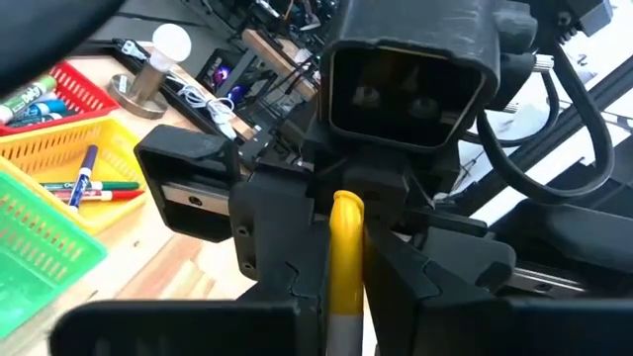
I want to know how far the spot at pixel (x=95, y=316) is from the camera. 35mm
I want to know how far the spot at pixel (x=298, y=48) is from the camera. 2153mm
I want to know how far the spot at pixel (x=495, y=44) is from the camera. 79mm
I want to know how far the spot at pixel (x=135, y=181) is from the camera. 414mm
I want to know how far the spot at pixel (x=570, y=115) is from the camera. 569mm
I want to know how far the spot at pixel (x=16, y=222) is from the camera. 267mm
